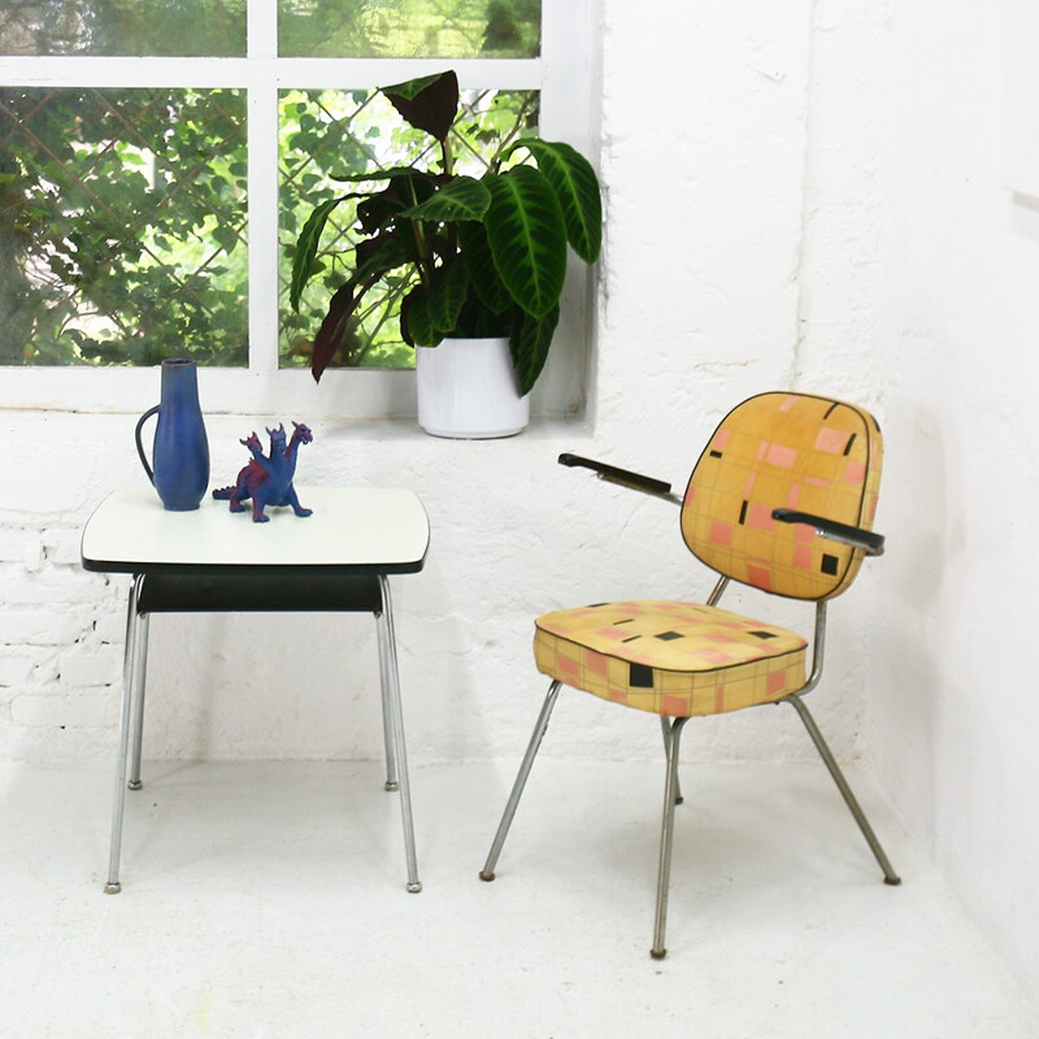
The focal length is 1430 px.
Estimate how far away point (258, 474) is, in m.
2.602
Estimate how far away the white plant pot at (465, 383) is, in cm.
301.0
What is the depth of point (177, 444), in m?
2.605
